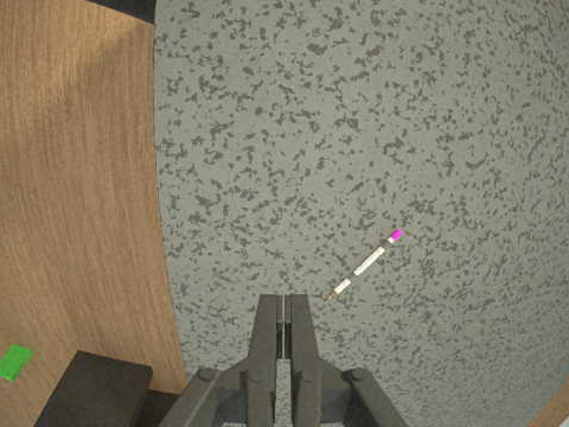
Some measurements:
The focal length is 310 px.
the spot at (382, 225) z-depth: 13 in
camera proximity the spot at (89, 346) vs the pencil near (366, 262): the pencil near (366, 262)
the pencil near (366, 262)–the spot at (72, 426) distance: 72 in
straight-line distance the spot at (125, 84) to the spot at (119, 300): 42 in
the spot at (119, 300) minus the spot at (125, 84) depth: 16 in
